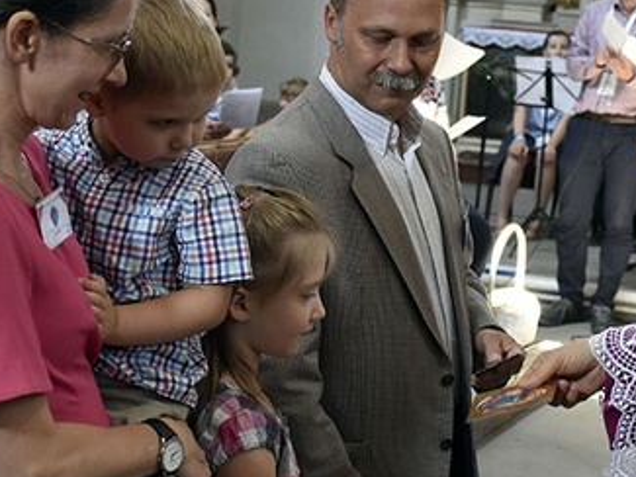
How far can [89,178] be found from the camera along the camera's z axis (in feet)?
6.90

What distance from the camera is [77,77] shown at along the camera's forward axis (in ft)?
6.05

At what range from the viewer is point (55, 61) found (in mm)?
1838

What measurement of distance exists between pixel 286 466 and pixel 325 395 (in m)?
0.34

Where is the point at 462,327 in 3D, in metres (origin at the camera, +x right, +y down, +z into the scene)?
(0.26, 0.16, 2.72)

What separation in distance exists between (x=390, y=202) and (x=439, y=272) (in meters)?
0.22

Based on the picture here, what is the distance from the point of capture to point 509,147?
431 inches

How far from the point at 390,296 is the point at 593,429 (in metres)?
4.00

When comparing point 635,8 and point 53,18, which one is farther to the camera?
point 635,8

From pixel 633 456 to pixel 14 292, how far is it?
4.45 feet

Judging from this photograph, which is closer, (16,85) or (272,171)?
(16,85)

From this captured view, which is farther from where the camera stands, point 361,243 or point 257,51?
point 257,51

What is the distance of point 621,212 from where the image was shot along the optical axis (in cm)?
810

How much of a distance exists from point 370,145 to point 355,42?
0.18 m

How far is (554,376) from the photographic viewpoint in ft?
8.61

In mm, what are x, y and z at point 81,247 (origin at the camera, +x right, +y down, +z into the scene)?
(-305, 11, 2032)

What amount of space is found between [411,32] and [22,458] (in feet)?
3.65

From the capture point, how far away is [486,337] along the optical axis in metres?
2.77

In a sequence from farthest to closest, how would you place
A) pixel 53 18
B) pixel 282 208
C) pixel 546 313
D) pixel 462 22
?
pixel 462 22
pixel 546 313
pixel 282 208
pixel 53 18

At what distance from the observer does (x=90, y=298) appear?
1905 mm

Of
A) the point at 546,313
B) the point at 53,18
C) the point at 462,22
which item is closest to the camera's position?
the point at 53,18

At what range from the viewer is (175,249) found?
211cm

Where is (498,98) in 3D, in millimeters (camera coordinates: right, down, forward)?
(1653, -1287, 14071)
